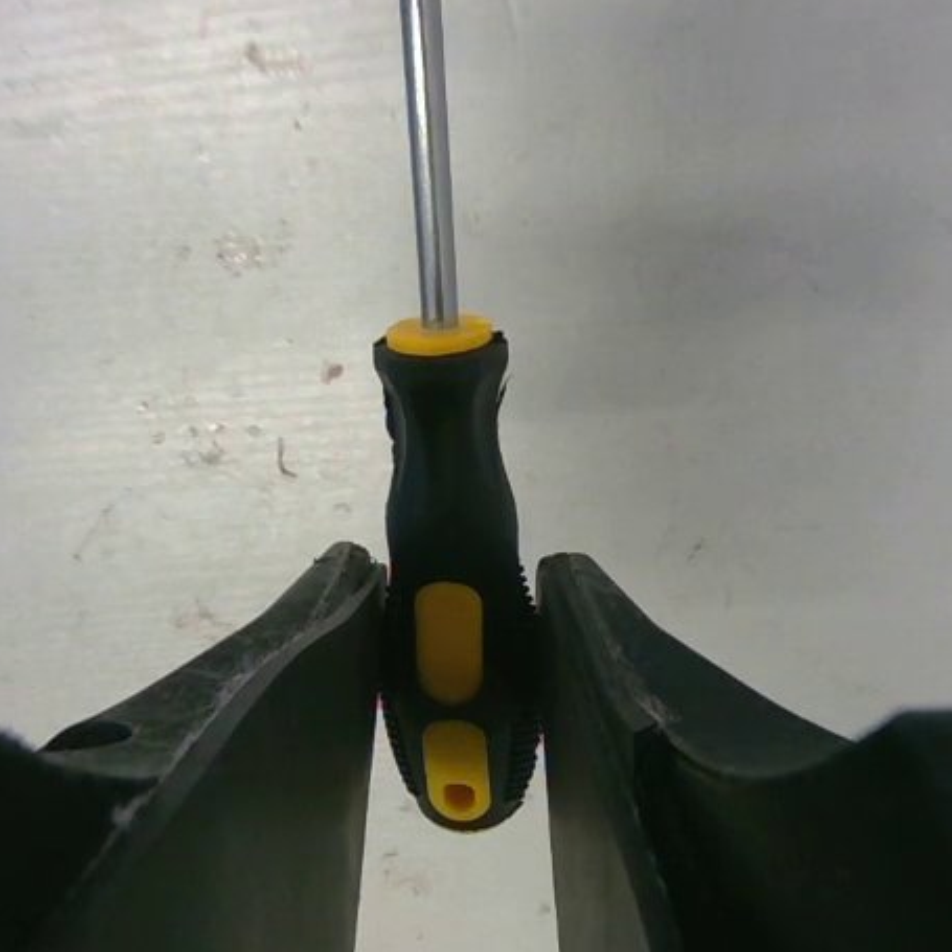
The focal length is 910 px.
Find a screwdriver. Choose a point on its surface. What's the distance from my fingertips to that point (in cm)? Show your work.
Where the fingertips would meet: at (457, 562), depth ≈ 14.9 cm
Screwdriver: at (461, 639), depth ≈ 12.5 cm
Forward = object depth - fingertip depth = 12.5 - 14.9 = -2.4 cm
Right of the fingertips ≈ 0.1 cm
Down from the fingertips ≈ 0.8 cm
Total distance = √(forward² + right² + down²) = √((-2.4)² + 0.1² + 0.8²) = 2.5 cm
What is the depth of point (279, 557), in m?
0.248
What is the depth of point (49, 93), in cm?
20.2
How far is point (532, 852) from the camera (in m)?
0.286
